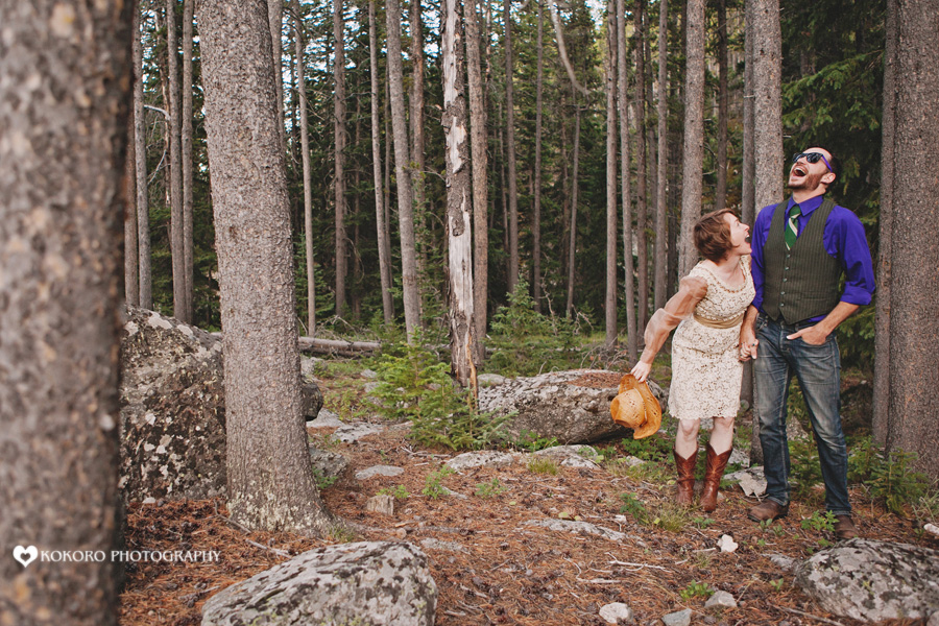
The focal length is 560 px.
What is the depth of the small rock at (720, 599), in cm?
334.4
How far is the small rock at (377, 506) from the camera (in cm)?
456.6
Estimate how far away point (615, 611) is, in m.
3.19
